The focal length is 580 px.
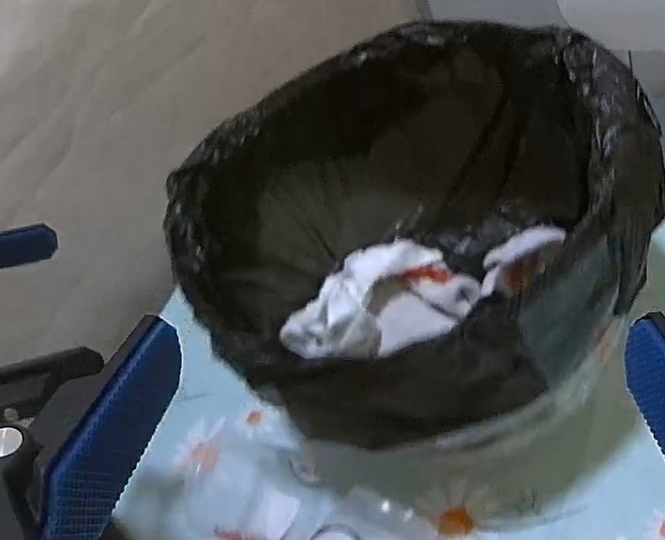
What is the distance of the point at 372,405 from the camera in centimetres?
23.0

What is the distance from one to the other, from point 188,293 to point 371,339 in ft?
0.43

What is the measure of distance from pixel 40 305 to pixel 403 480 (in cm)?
34.8

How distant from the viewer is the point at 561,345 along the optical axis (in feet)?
0.75

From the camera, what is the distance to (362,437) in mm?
253

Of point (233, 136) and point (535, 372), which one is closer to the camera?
point (535, 372)

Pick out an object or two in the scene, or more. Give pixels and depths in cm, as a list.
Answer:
- black bag [613, 140]: 20.9 cm

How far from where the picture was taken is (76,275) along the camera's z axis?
0.51m

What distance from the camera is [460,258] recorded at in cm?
42.5

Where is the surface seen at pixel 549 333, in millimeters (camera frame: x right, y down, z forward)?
(84, 27, 217)

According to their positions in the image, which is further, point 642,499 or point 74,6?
point 74,6

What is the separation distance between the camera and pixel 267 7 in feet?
2.17

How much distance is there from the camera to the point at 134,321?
0.58 m

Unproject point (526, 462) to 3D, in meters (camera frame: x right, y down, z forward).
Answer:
(0.117, 0.125, 0.334)

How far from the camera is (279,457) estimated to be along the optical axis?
41.0 centimetres

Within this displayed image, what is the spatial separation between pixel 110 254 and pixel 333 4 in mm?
481

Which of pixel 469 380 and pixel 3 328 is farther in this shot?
pixel 3 328

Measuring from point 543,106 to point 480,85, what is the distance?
2.07 inches
